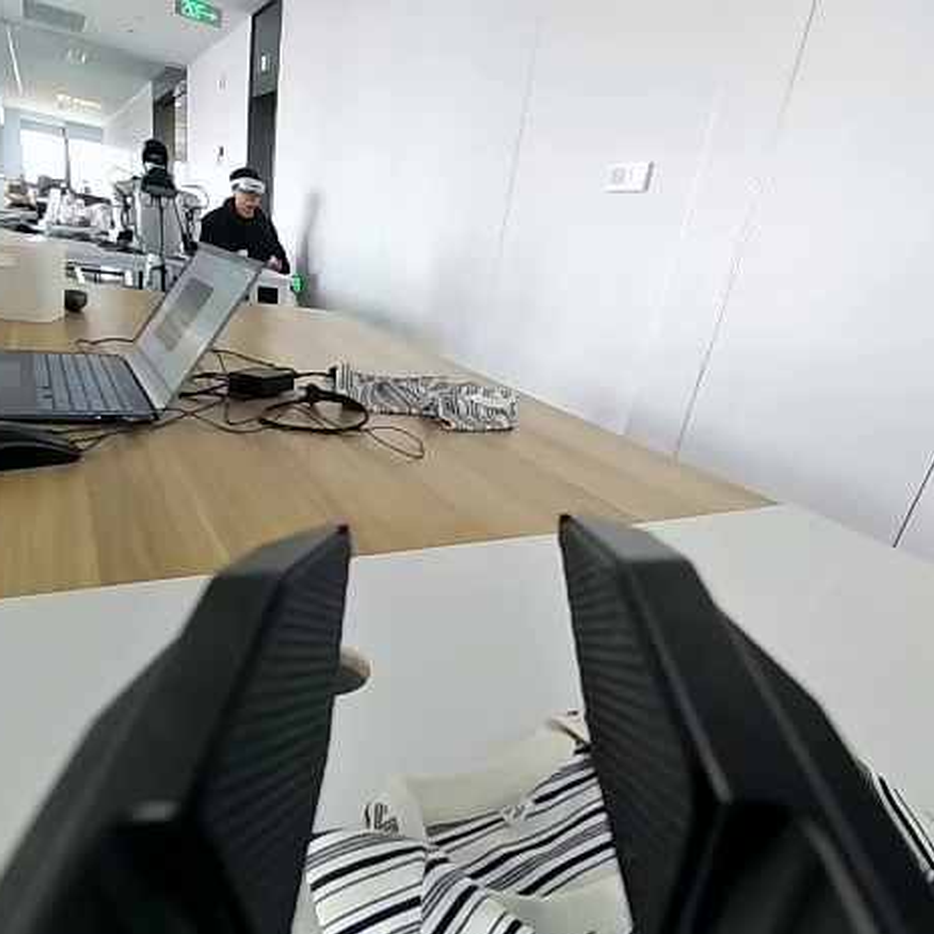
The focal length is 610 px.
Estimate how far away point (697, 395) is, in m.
1.475
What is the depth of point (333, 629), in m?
0.090
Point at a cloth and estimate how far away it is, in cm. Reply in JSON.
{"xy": [463, 407], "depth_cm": 104.2}
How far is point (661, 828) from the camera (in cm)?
6.2
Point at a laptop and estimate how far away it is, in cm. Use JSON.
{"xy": [35, 387], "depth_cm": 73.6}
